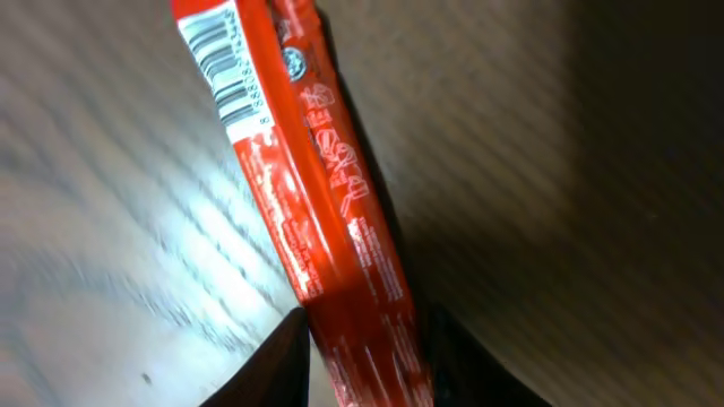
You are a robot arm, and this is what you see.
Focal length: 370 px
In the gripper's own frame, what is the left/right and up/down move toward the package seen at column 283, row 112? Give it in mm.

Move 17 mm to the left and 55 mm up.

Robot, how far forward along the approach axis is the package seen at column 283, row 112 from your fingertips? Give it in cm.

About 1.3 cm along the axis.

